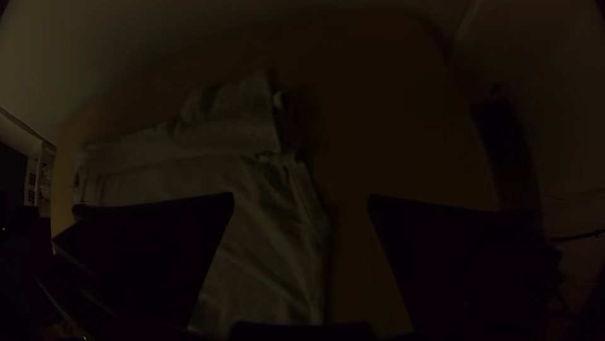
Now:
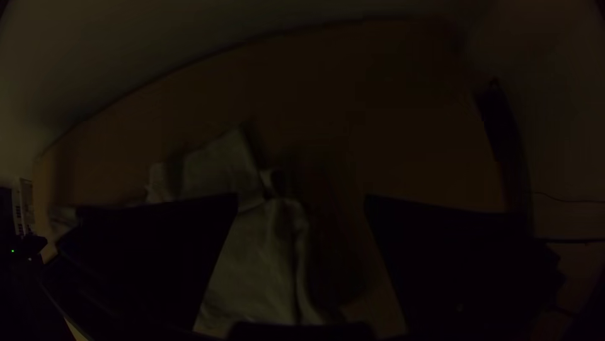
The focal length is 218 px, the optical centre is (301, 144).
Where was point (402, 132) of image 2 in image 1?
[376, 76]
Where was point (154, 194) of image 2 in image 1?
[188, 112]
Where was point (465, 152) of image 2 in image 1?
[433, 95]
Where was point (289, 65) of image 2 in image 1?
[299, 38]
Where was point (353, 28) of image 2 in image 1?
[345, 18]
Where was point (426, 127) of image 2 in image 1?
[397, 75]
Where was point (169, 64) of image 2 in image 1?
[212, 40]
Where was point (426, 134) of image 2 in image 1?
[396, 79]
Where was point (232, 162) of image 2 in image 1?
[253, 90]
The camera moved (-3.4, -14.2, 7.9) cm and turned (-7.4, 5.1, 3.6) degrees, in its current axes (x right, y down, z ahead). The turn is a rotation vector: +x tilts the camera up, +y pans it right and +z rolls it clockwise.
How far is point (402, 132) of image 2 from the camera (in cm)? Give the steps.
Match in image 1: (376, 76)
Lens distortion: too large to triangulate
Depth ≈ 23.5 cm
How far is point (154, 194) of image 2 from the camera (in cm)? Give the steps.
Match in image 1: (188, 112)
Lens distortion: too large to triangulate
Depth ≈ 22.5 cm
